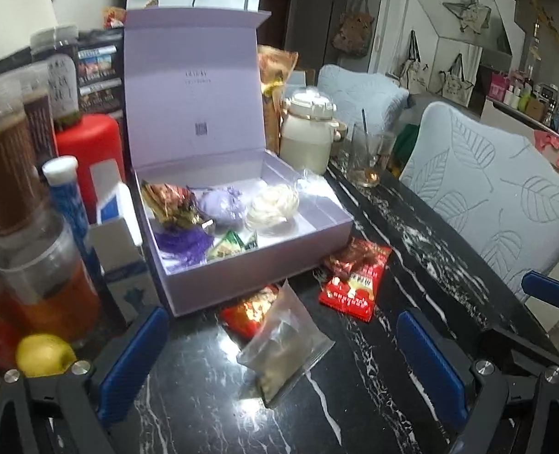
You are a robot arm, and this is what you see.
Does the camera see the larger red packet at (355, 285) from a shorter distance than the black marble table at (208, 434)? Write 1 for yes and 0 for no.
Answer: 0
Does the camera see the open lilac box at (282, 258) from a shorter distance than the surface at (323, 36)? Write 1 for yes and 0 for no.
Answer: 1
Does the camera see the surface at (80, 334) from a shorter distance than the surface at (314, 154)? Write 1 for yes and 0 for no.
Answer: 1
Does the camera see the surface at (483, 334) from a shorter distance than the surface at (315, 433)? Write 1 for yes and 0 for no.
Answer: 1
